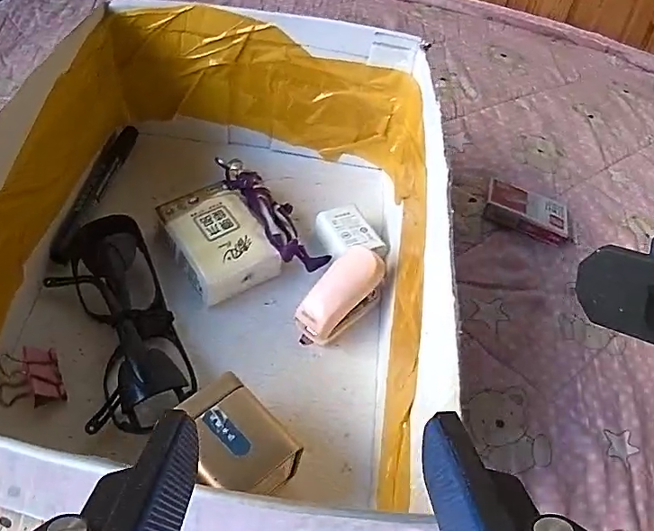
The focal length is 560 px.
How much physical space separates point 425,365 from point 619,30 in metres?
0.71

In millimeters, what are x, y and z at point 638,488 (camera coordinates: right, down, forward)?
(196, 138, 287)

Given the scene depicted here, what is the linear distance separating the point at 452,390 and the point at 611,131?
49.3 centimetres

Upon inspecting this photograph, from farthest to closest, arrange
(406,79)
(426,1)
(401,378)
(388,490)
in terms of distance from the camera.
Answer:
1. (426,1)
2. (406,79)
3. (401,378)
4. (388,490)

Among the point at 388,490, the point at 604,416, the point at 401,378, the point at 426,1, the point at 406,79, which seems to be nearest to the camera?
the point at 388,490

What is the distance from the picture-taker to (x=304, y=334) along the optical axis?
325 millimetres

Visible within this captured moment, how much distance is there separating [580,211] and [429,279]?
0.897ft

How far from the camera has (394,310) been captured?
12.51 inches

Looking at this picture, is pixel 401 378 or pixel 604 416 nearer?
pixel 401 378

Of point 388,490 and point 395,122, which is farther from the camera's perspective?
point 395,122

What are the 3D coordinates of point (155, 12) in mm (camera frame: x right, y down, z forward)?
(-116, -174, 338)

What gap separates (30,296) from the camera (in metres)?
0.31

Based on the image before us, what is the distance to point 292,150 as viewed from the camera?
42.9 centimetres

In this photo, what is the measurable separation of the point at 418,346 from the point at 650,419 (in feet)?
0.69

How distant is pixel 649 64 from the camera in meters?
0.68

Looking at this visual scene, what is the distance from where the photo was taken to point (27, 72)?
471 millimetres

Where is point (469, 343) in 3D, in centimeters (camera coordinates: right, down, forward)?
(9.1, 4.9, 34.1)

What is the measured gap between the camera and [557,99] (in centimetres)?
56.7

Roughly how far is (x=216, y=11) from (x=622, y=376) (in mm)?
371

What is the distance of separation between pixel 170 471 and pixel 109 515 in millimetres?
17

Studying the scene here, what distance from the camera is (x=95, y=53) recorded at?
1.109 ft

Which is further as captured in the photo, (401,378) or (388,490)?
(401,378)

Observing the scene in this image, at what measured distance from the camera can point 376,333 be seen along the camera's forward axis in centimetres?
33.6
